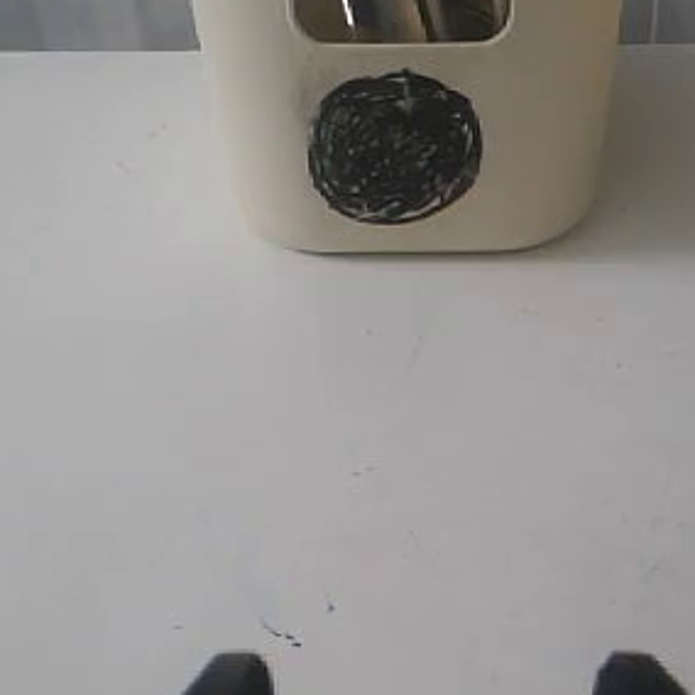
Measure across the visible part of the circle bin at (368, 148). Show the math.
Actual span ~ 15.6 cm
Edge pixels: (206, 68), (613, 68)
Span in the image = 613 - 206 = 407 px
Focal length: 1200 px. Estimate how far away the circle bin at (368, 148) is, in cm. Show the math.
Depth = focal length * actual span / span in the image = 1200 * 15.6 / 407 = 46.0 cm
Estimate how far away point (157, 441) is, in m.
0.406
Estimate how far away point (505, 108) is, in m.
0.452
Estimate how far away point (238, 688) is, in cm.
10.9
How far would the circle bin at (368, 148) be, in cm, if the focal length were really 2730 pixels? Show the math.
Depth = focal length * actual span / span in the image = 2730 * 15.6 / 407 = 104.6 cm
